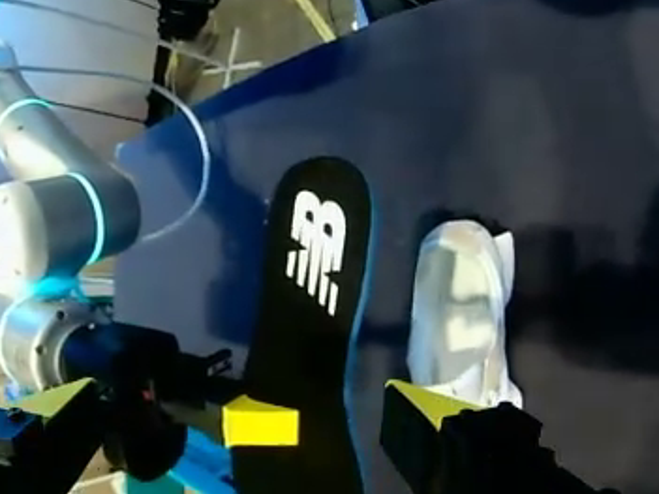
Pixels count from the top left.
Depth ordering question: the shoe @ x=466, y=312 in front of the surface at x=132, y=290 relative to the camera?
yep

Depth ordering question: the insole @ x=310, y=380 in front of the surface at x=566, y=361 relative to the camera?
yep

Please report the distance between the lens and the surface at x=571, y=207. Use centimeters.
approximately 35.7 centimeters

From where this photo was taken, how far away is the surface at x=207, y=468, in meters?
approximately 0.525 meters

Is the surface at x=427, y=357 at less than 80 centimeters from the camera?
yep

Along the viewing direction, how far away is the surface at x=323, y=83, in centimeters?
approximately 54.3 centimeters

